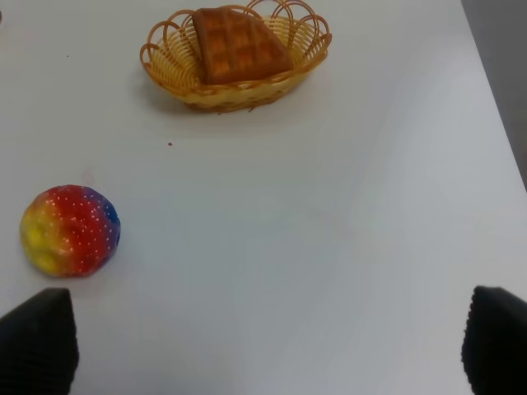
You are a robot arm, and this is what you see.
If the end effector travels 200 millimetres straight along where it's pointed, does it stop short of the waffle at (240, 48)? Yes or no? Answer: yes
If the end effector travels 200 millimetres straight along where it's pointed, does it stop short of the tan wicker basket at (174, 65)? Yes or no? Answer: yes
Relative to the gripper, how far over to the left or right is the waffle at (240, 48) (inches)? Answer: left by 0.5
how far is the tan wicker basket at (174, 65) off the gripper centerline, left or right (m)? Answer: left by 0.076
